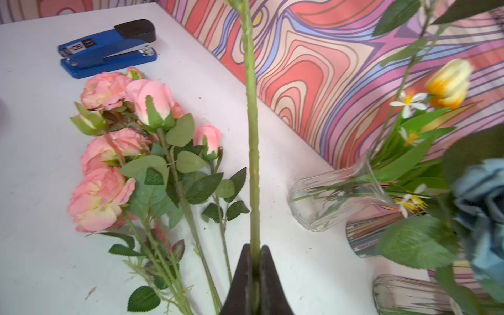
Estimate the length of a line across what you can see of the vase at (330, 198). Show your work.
Real span ≈ 17.1 cm
Opposite edges: (292, 214), (376, 180)
Span in the image = sqrt((376 - 292)^2 + (214 - 180)^2) = 91 px
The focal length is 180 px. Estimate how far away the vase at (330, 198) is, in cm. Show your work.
Distance from the camera = focal length * real span / span in the image = 180 * 17.1 / 91 = 33.8 cm
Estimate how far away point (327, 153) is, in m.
0.57
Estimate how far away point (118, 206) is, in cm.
19.1
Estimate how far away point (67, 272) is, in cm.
18.5
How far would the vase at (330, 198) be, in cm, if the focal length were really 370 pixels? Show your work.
Distance from the camera = focal length * real span / span in the image = 370 * 17.1 / 91 = 69.5 cm
